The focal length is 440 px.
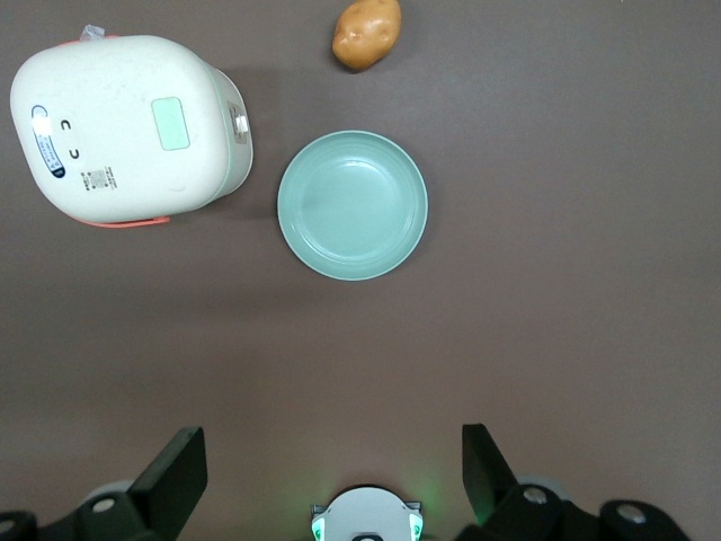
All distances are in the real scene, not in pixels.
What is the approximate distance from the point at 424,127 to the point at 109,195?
376 mm

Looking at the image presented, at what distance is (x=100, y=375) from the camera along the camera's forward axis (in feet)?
2.159

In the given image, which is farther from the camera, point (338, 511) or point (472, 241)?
point (338, 511)

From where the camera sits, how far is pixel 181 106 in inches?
15.17

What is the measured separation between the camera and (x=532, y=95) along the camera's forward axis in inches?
22.07

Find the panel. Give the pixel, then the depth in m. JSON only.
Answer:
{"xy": [169, 122], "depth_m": 0.387}

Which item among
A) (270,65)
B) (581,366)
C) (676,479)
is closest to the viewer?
(270,65)

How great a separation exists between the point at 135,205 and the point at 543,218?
505 millimetres

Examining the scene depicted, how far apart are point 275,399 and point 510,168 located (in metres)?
0.485

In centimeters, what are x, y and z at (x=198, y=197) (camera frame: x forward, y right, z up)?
(41.8, -16.1, 7.1)

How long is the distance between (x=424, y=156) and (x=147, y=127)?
336 millimetres

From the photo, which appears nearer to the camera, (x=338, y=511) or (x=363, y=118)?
(x=363, y=118)

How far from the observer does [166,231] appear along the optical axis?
60.1cm

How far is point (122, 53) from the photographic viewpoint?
1.228ft

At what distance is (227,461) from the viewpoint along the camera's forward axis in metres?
0.702

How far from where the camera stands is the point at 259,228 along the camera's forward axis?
60.2 cm

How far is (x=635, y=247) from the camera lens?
0.617 metres

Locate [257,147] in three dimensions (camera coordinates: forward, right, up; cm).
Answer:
(57.4, -14.3, 16.5)
